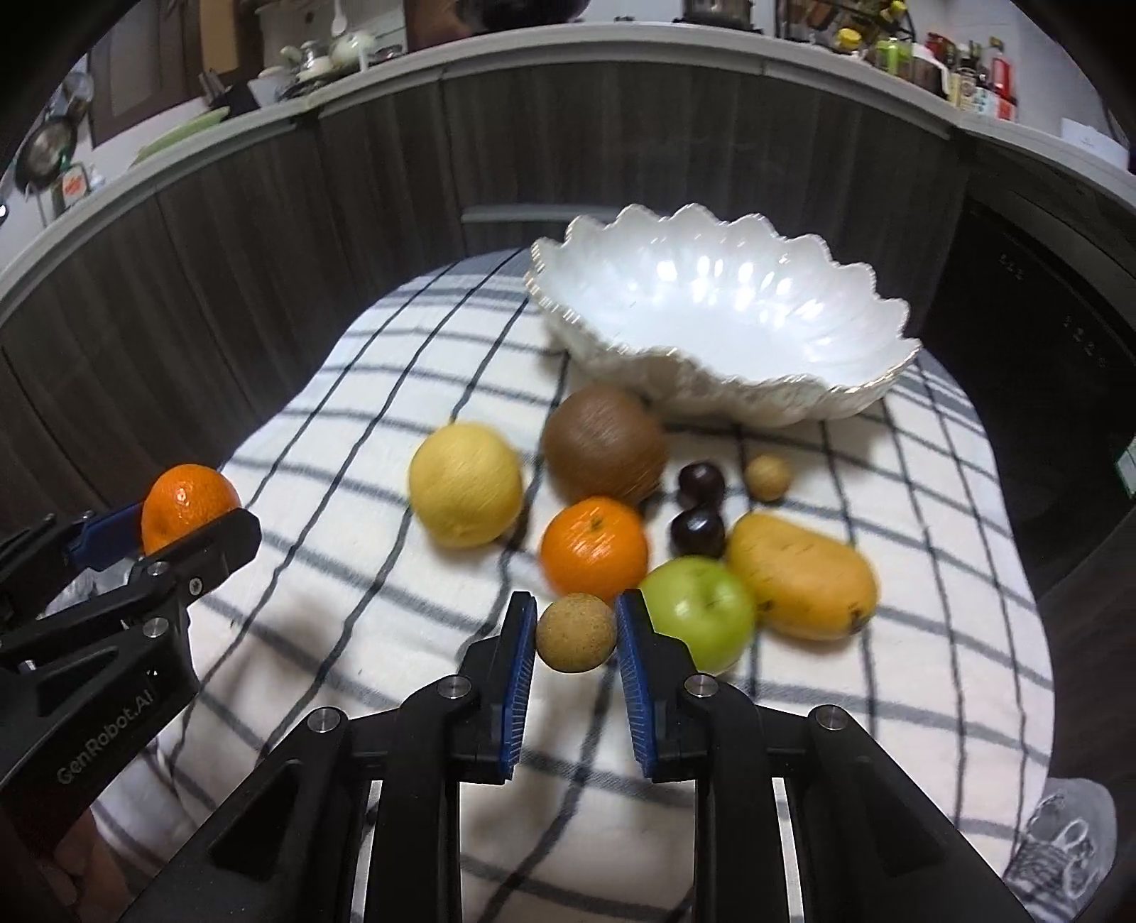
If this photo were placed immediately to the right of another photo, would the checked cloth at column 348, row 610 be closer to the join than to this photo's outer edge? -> yes
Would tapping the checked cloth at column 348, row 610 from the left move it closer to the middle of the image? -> yes
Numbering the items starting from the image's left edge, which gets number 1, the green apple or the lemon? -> the lemon
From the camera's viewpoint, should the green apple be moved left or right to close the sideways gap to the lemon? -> left
